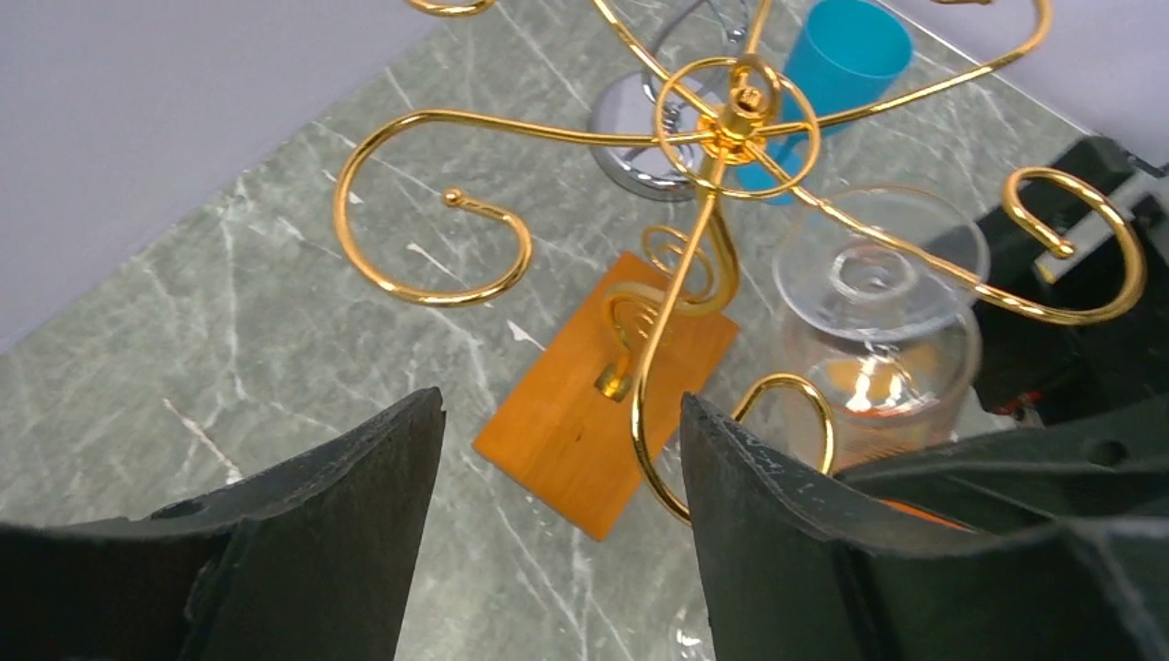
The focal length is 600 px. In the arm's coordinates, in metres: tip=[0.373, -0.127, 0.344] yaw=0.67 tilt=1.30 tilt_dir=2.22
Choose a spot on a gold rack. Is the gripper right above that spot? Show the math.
Gold rack: pixel (736, 127)
Spot straight below the gripper: (538, 528)
Gap right in the picture ≈ 0.053 m
Gap up in the picture ≈ 0.091 m
Picture right, in the arm's axes = (cos(yaw), sin(yaw)) = (cos(0.67), sin(0.67)) = (0.784, 0.621)
Picture up, in the arm's axes = (-sin(yaw), cos(yaw)) = (-0.621, 0.784)
Move = gap right · picture right + gap up · picture up = 0.053 · (0.784, 0.621) + 0.091 · (-0.621, 0.784) = (-0.015, 0.104) m
Goal = tip + move = (0.373, -0.127) + (-0.015, 0.104) = (0.358, -0.023) m
Distance to move = √((-0.015)² + 0.104²) = 0.105 m
Lined up (within 0.02 m)? 0.105 ≥ 0.02, so no
